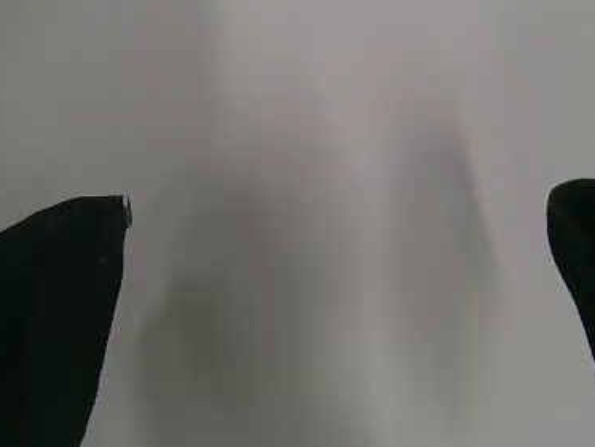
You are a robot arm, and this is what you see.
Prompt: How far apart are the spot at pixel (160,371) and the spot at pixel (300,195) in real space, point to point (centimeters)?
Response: 4.5 centimeters

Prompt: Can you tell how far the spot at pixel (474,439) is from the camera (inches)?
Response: 4.9 inches

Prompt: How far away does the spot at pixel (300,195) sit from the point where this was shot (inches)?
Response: 5.3 inches

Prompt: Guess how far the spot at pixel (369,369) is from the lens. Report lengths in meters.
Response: 0.125 meters

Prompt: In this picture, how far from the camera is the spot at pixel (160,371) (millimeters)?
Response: 114 millimeters

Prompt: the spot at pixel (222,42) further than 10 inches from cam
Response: nope

